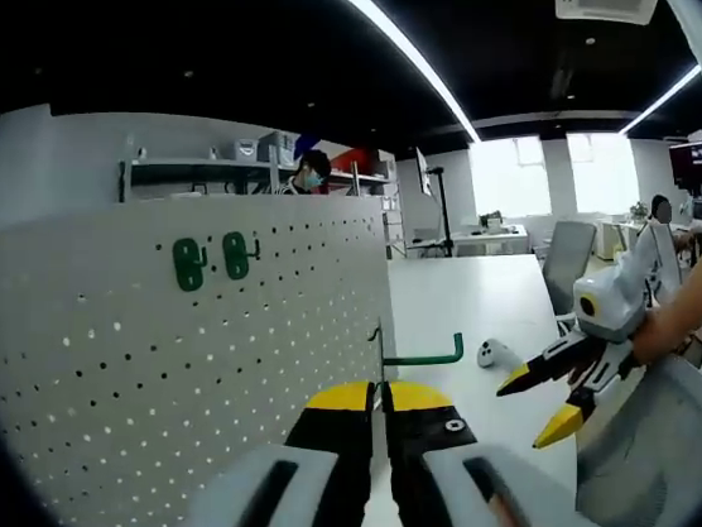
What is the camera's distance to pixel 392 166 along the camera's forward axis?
4.611 metres

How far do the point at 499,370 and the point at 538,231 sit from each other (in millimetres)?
5375

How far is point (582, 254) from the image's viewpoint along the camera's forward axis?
73.6 centimetres

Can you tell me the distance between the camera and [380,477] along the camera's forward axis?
27.7 cm

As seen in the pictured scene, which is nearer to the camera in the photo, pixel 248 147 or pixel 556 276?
pixel 556 276

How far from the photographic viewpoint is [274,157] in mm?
2577

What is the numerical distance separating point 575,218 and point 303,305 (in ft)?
19.631

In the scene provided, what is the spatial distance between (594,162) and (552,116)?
4.880 feet

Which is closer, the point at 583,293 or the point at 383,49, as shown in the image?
the point at 583,293

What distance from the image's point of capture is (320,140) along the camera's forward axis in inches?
160.19

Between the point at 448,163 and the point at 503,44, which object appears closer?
the point at 503,44

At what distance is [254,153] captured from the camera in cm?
245.8

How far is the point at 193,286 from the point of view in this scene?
0.203 meters

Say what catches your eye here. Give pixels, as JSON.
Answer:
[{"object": "green hook", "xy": [426, 360]}, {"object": "white pegboard", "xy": [155, 364]}]

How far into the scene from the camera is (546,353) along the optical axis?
236 mm

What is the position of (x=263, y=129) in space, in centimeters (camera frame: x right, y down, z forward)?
(-118.3, -172.7, 305.3)

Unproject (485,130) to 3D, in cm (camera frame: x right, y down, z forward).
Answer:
(271.0, -272.9, 448.4)

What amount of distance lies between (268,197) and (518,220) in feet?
18.609
